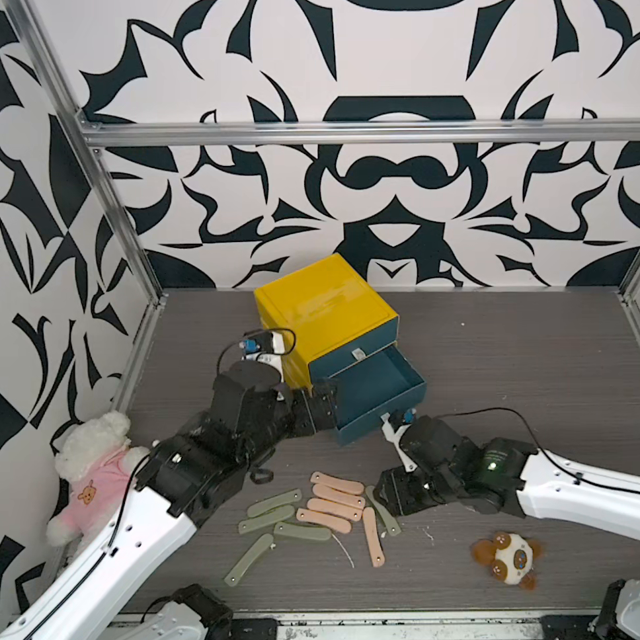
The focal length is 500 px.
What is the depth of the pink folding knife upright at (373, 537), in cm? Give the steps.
Actual size ≈ 9.8 cm
Edge pixels: (367, 507), (379, 567)
Size in pixels = √((379 − 367)² + (567 − 507)²) = 61 px
Distance from the camera = focal length × actual size ÷ size in pixels = 500 × 9.8 ÷ 61 = 80.3 cm
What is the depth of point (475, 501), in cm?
58.0
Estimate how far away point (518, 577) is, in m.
0.798
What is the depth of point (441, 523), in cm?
88.0
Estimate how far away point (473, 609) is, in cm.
79.5
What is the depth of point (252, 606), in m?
0.796
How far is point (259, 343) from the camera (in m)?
0.631
